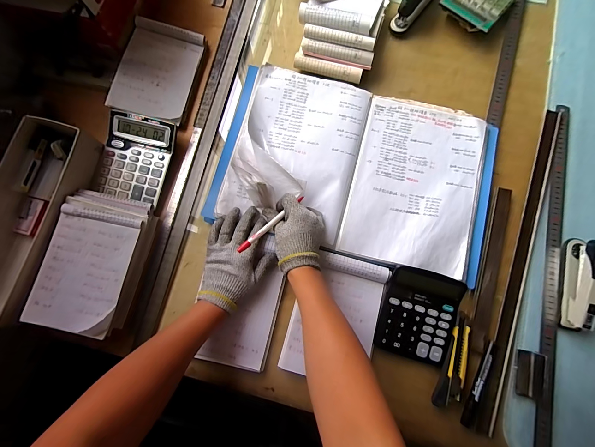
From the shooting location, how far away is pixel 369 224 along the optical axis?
50.2 centimetres

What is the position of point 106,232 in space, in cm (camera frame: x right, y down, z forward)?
(-32.4, 1.5, 48.4)

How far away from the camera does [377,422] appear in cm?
28.9

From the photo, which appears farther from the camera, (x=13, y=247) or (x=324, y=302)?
(x=13, y=247)

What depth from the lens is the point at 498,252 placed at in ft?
1.651

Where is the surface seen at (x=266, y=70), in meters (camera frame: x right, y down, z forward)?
(-0.059, -0.287, 0.537)

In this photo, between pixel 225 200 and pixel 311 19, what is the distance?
1.221ft

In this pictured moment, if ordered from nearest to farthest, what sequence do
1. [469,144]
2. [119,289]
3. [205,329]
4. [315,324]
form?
[315,324] < [205,329] < [119,289] < [469,144]

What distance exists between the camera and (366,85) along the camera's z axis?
1.886ft

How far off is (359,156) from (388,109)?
0.109 meters

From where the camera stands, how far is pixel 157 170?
1.759ft

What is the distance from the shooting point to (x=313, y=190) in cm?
50.9

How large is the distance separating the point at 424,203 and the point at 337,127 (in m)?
0.206

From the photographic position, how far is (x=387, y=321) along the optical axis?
0.470 meters

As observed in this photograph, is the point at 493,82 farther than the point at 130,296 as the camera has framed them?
Yes

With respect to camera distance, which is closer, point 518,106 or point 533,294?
point 533,294

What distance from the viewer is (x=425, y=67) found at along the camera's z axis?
588mm

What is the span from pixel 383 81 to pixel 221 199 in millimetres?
400

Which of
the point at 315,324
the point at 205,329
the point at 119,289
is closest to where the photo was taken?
the point at 315,324

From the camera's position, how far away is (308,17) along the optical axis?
531mm

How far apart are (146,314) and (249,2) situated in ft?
2.201

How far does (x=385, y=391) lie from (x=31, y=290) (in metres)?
0.612

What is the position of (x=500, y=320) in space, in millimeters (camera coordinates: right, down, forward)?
(343, 163, 483)
